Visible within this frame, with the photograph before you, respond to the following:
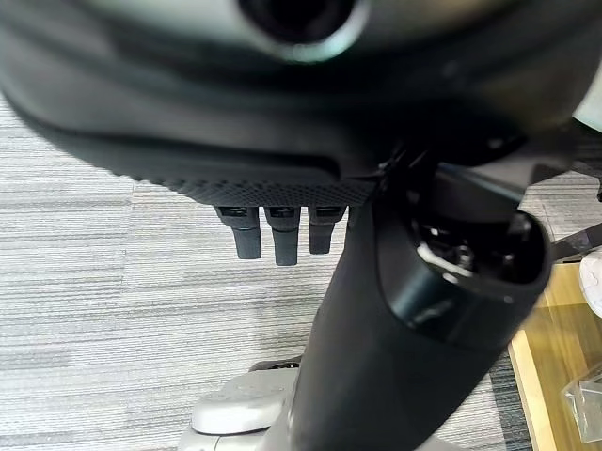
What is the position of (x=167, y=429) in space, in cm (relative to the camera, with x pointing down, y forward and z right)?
(34.0, 49.0, -25.3)

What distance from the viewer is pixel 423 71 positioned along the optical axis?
0.043 m

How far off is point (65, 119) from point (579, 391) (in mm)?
640

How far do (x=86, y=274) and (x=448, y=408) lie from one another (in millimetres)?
661

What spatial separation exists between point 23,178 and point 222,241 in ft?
1.386

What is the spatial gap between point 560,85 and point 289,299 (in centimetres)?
53.2

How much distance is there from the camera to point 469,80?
1.72 inches

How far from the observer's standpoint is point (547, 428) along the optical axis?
0.419m

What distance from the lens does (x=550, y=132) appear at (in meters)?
0.051

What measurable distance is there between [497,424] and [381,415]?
24.51 inches

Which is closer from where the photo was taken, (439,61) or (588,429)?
(439,61)

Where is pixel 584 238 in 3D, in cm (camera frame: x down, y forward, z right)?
(0.5, 34.3, 32.9)

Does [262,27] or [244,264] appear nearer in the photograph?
[262,27]

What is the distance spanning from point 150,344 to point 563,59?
0.621 metres

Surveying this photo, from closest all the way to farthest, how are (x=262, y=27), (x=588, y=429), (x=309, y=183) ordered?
1. (x=262, y=27)
2. (x=309, y=183)
3. (x=588, y=429)

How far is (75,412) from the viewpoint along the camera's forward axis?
18.78 inches

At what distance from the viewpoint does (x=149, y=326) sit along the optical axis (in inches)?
20.53

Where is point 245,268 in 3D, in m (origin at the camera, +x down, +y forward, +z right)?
(0.067, 0.559, -0.136)

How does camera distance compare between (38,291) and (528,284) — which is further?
(38,291)

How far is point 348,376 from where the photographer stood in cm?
6.7

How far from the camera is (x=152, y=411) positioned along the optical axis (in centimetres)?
49.4

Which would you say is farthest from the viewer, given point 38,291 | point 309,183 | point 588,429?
point 38,291

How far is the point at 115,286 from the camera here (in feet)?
1.755
